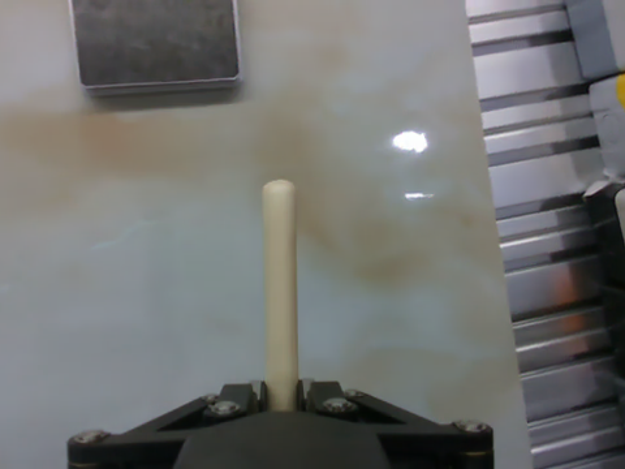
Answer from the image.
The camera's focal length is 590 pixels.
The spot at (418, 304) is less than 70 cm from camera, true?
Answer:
Yep
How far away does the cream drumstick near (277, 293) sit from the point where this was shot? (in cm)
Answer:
~15.9 cm
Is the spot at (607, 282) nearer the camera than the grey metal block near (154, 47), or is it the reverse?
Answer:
The grey metal block near (154, 47)
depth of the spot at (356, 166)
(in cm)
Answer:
~41.3 cm
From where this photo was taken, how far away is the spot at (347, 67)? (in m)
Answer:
~0.406 m
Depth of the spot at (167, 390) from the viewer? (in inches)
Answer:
~15.8 in
